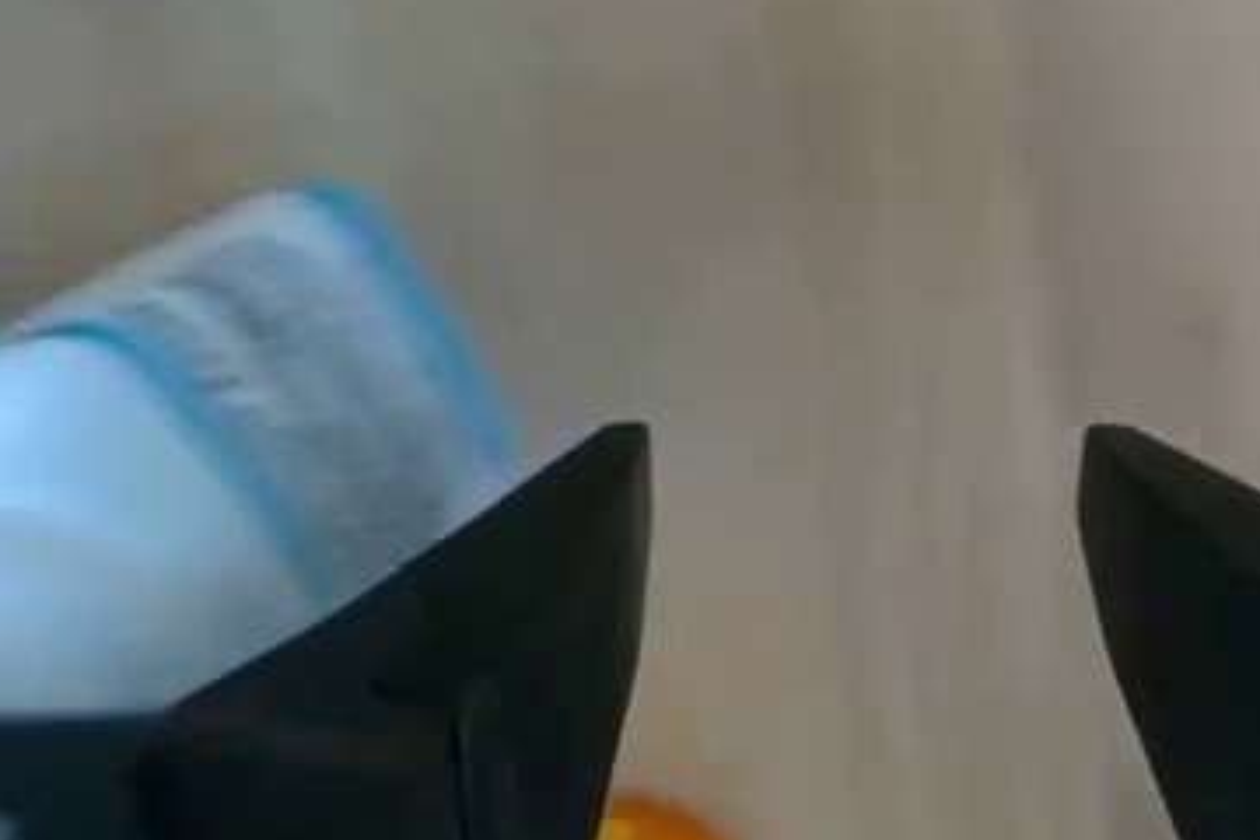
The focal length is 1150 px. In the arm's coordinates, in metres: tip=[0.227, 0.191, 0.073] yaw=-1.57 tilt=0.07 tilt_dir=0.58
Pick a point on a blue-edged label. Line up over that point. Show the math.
Blue-edged label: pixel (306, 372)
Spot straight below the gripper: (878, 323)
Offset right in the image: about -0.054 m
Offset up in the image: about 0.010 m, ignoring height (the point only appears below the landing spot because of the viewpoint)
Image right, in the arm's axes = (cos(yaw), sin(yaw)) = (cos(-1.57), sin(-1.57)) = (0.001, -1.000)
Image up, in the arm's axes = (-sin(yaw), cos(yaw)) = (1.000, 0.001)
Move = offset right * image right + offset up * image up = -0.054 * (0.001, -1.000) + 0.010 * (1.000, 0.001) = (0.010, 0.054) m
Target = tip + move = (0.227, 0.191) + (0.010, 0.054) = (0.237, 0.245) m
Distance to move = sqrt(0.010^2 + 0.054^2) = 0.055 m
Already lined up (within 0.02 m)? 0.055 >= 0.02, so no
